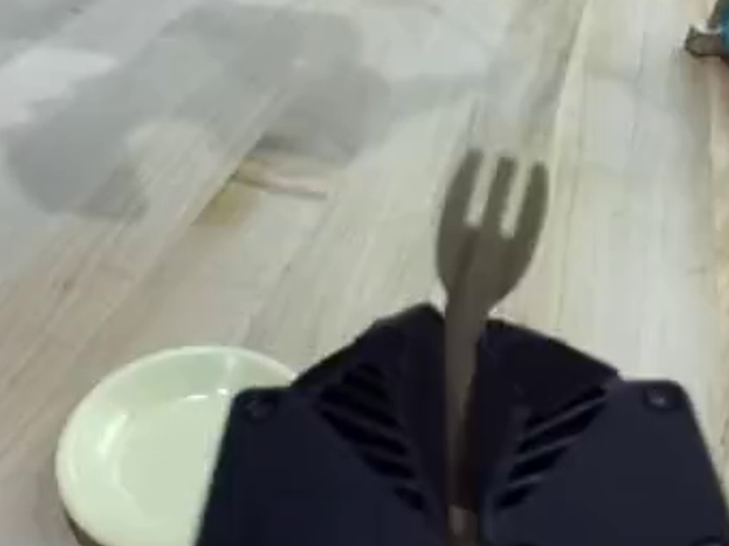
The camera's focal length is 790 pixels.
<question>Say whether the surface at [446, 140] sits closer to the lens than the surface at [39, 396] does.</question>
<answer>No</answer>
<question>Say whether the surface at [138, 463] sits closer to the lens than the surface at [327, 22] does.</question>
<answer>Yes</answer>
<question>Say whether the surface at [26, 26] sits closer to the lens than the surface at [719, 428] does.</question>
<answer>No</answer>
<question>distance from camera to the surface at [39, 372]? Roughly is fine.</question>
<answer>That's 28 centimeters.</answer>
<question>In three-dimensional space, how far apart are the surface at [138, 463] and the surface at [39, 372]? Roughly is fine.</question>
<answer>Best guess: 5 centimeters.</answer>
